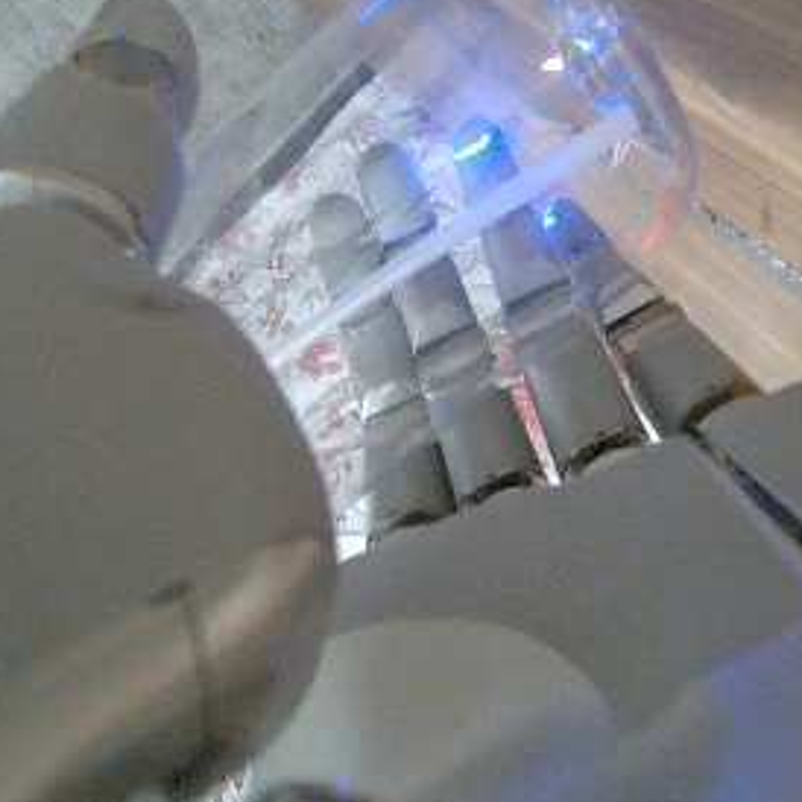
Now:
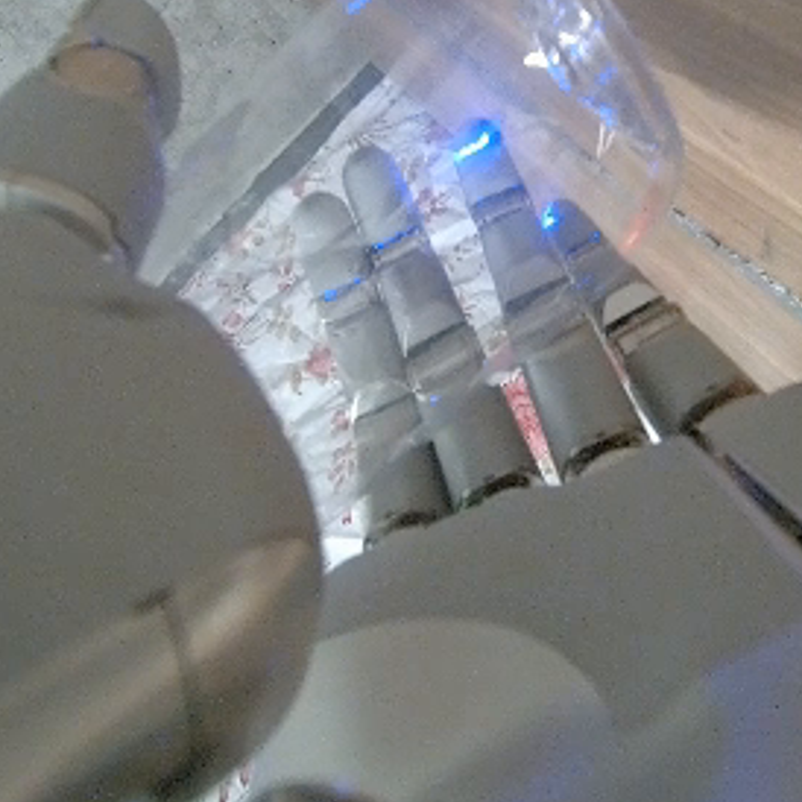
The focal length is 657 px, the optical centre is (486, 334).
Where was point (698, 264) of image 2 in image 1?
[694, 245]
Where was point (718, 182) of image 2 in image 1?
[714, 151]
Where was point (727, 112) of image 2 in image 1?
[722, 71]
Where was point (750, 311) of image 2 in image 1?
[749, 291]
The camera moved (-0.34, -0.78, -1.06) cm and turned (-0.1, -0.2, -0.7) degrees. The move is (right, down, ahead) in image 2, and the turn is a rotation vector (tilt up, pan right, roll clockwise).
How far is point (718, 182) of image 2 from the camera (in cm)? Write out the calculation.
In image 1: (714, 151)
Lens distortion: small, but non-square pixels can throw off triangulation
Depth ~ 25.5 cm
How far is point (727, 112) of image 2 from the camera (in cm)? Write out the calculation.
In image 1: (722, 71)
Lens distortion: small, but non-square pixels can throw off triangulation
Depth ~ 21.0 cm
